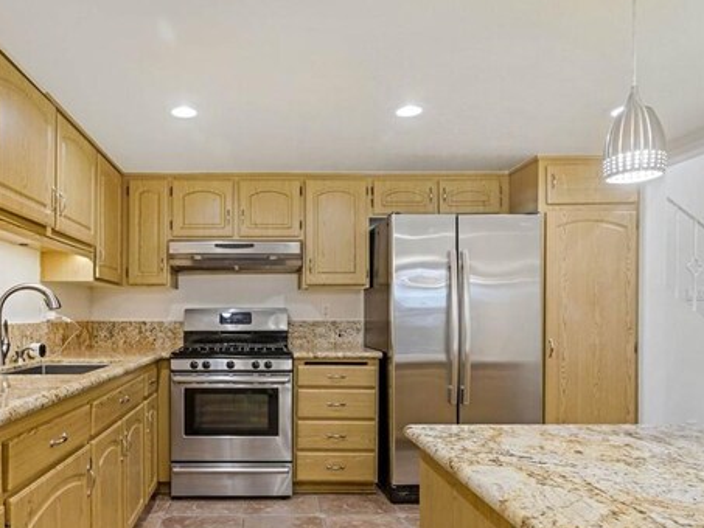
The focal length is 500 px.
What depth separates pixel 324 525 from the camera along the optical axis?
282 centimetres

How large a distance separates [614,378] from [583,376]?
0.65 feet

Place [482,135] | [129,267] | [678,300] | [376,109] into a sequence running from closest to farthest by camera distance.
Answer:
[376,109] < [482,135] < [129,267] < [678,300]

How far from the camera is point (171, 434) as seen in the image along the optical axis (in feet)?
10.3

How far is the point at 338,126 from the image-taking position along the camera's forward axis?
2770 millimetres

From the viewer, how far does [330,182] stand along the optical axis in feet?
12.1

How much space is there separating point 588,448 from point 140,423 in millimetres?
2369

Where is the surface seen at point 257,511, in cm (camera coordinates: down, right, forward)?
(150, -58, 297)

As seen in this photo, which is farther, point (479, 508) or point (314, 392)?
point (314, 392)

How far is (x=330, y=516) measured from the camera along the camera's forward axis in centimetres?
296

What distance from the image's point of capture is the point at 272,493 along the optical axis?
316 cm

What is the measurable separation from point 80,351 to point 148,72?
2.13 metres

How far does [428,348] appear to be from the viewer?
10.5 feet

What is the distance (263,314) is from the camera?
3827 millimetres

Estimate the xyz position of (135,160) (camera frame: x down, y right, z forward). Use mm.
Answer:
(-690, -1450, 3288)

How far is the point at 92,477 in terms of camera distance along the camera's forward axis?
1919 mm

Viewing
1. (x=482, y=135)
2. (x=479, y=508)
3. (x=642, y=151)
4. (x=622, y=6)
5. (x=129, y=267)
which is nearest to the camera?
(x=479, y=508)

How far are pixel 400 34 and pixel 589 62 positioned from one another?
0.83 m

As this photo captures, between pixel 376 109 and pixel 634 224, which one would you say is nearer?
pixel 376 109

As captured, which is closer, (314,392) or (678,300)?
(314,392)

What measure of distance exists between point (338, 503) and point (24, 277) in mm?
2333

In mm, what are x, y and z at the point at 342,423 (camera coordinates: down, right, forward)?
(1057, -69, 3310)

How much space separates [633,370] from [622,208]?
104cm
